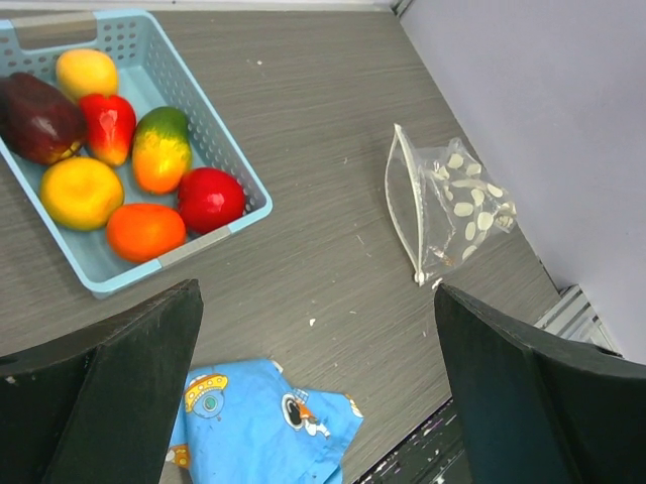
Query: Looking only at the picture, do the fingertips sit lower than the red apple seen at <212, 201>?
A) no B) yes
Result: B
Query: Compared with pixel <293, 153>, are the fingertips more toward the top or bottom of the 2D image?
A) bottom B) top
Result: A
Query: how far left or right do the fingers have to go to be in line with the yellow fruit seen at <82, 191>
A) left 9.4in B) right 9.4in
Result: A
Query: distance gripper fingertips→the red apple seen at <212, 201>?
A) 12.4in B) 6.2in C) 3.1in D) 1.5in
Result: A
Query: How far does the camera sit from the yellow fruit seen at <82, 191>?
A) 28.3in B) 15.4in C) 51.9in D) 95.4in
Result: B
